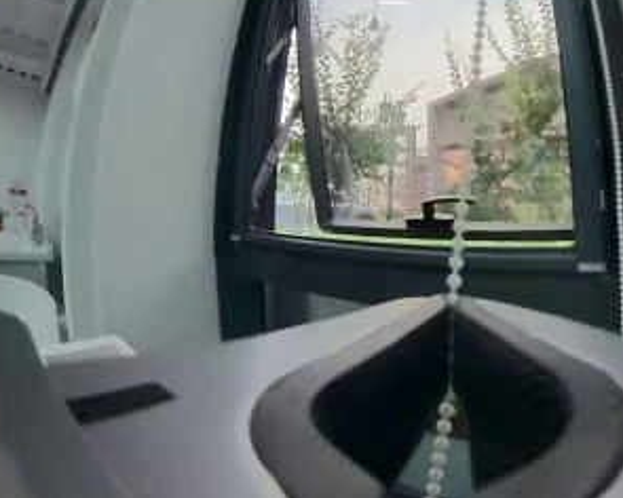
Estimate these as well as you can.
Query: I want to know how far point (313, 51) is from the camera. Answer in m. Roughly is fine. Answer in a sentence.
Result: Looking through the camera, point (313, 51) is about 0.75 meters away.
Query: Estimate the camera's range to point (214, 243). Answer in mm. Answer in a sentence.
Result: The depth of point (214, 243) is 765 millimeters.
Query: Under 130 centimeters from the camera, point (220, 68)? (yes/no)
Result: yes
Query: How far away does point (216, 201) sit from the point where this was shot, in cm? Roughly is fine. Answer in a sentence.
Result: From the lens, point (216, 201) is about 75 centimeters away.
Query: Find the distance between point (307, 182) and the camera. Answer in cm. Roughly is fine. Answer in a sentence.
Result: Point (307, 182) sits 89 centimeters from the camera.
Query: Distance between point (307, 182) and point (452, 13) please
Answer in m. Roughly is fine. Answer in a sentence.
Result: distance from point (307, 182) to point (452, 13) is roughly 0.57 meters
